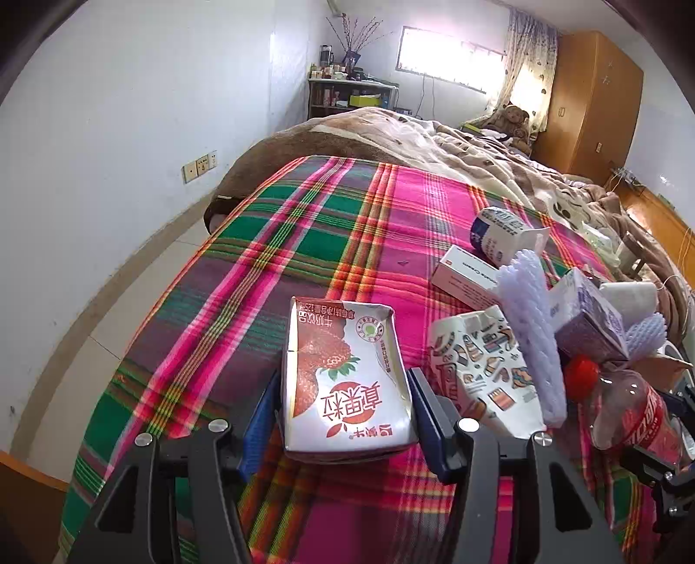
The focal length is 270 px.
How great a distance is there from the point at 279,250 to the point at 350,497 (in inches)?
7.05

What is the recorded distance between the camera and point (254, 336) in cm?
15.1

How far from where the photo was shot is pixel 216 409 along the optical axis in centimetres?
11.8

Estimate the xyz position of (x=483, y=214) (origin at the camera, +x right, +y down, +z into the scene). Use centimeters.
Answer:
(12.8, -8.4, 21.3)

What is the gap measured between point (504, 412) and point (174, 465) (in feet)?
0.45

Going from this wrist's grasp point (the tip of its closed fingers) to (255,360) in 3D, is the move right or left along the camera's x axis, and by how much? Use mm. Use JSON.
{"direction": "left", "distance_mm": 49}

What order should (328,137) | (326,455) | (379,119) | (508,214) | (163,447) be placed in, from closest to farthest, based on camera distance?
(163,447) < (326,455) < (508,214) < (328,137) < (379,119)

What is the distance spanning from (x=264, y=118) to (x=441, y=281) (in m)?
1.74

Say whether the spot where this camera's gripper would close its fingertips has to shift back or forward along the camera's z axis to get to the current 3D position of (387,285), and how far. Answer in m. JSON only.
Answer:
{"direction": "forward", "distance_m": 0.062}

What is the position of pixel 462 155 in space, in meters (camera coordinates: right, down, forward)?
(0.393, -0.502, 0.732)

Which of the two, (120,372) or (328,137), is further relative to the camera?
(328,137)

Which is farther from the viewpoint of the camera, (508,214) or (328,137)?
(328,137)

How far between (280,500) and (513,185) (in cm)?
80.9

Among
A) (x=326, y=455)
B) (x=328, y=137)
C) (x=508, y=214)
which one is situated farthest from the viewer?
(x=328, y=137)

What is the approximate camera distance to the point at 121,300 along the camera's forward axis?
78.8 centimetres

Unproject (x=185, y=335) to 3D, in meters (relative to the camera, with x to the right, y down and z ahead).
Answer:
(-0.099, 0.018, 0.145)

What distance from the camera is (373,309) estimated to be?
0.424 ft

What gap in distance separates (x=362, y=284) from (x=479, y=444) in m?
0.14

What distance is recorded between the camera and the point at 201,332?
148 millimetres

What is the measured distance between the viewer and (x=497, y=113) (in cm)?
163.9

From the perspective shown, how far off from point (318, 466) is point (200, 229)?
1302 millimetres

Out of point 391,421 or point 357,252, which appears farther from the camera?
point 357,252

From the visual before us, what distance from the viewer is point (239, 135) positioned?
3.949 feet

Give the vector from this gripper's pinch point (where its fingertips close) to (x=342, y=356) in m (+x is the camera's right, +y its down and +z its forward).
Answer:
(-0.001, -0.013, -0.020)

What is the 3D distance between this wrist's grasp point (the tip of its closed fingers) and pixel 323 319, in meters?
0.03

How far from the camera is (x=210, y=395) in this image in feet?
0.40

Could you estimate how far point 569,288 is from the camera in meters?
0.14
